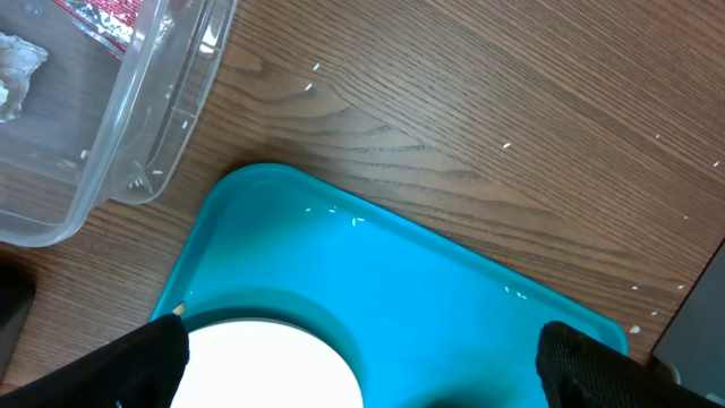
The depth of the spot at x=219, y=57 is 25 centimetres.
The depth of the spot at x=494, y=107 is 29 centimetres.
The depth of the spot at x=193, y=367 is 28 centimetres.
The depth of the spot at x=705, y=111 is 32 centimetres.
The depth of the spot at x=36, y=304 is 26 centimetres.
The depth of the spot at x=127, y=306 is 28 centimetres.
